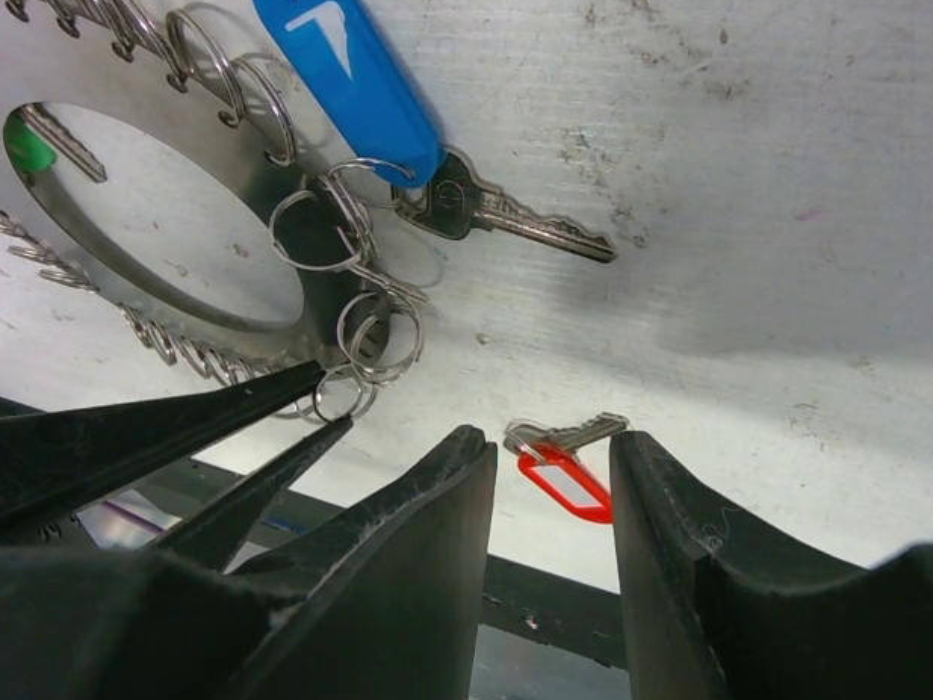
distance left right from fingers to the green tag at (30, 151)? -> Left 5.9 inches.
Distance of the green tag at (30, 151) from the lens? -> 7.4 inches.
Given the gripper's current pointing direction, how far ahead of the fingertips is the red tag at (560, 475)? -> 1.3 inches.
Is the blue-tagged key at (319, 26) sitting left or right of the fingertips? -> Left.
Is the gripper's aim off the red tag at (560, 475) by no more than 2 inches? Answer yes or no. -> No.
